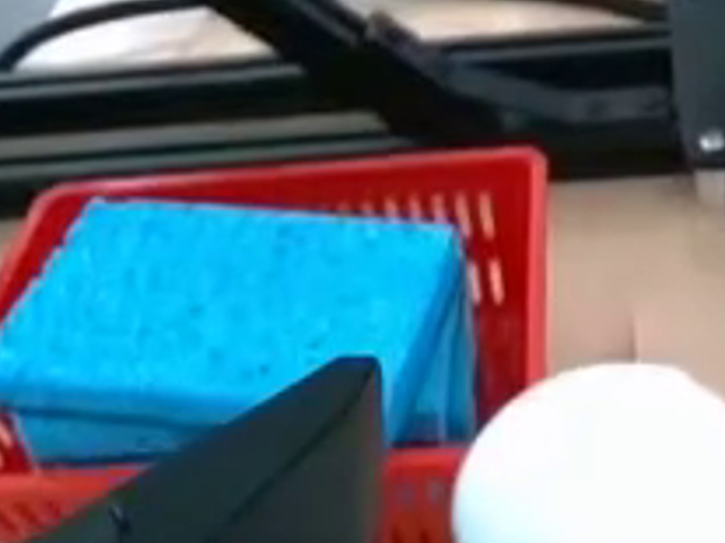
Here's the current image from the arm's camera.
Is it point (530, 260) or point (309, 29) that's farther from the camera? Point (309, 29).
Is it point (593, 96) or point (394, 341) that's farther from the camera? Point (593, 96).
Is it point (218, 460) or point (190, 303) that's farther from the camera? Point (190, 303).
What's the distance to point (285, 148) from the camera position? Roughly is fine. ~0.43 m.
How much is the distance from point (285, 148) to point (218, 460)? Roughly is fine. ~0.35 m.
